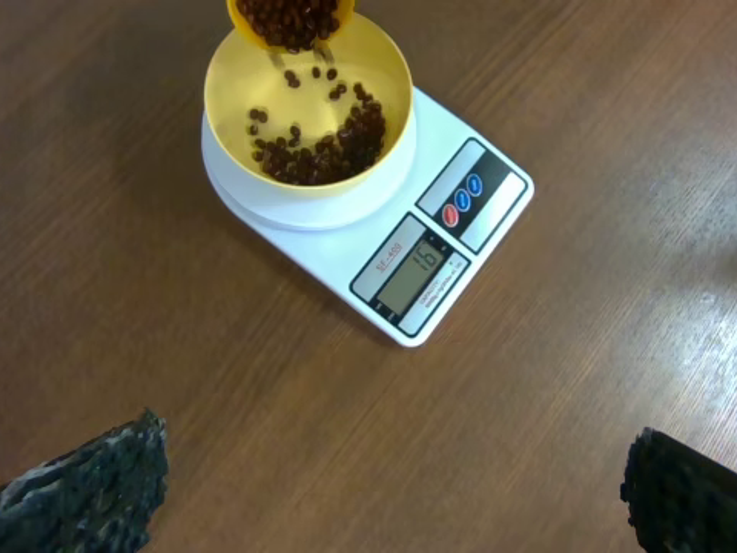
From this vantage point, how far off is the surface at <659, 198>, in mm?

368 mm.

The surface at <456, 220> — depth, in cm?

34.4 cm.

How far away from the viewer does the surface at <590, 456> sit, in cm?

32.7 cm.

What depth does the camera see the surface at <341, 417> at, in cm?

33.3 cm.

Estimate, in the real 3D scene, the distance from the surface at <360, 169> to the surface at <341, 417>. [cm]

16.3 cm.

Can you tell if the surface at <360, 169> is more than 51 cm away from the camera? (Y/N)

N.

